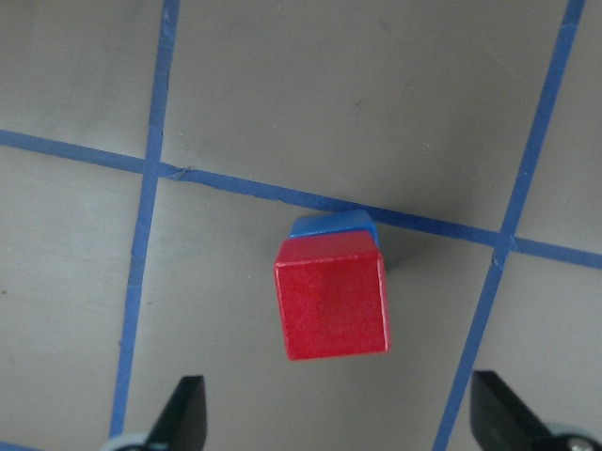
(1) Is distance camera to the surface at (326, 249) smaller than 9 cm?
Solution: No
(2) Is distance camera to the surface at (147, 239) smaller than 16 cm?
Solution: No
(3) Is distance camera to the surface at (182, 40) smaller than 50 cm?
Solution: Yes
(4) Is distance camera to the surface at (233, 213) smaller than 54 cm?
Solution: Yes
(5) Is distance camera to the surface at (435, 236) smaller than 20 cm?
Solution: No
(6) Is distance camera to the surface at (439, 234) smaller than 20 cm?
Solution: No
